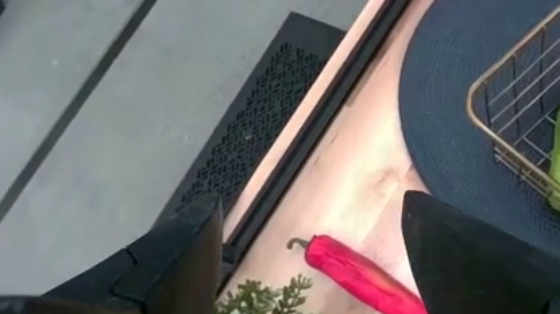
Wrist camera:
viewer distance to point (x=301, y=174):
47cm.
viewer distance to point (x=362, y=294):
39cm.
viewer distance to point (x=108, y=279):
6cm.
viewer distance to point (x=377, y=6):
49cm.
